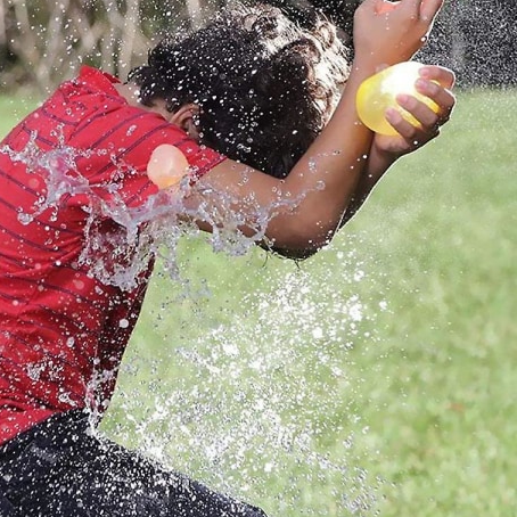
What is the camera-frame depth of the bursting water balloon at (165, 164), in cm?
443.7
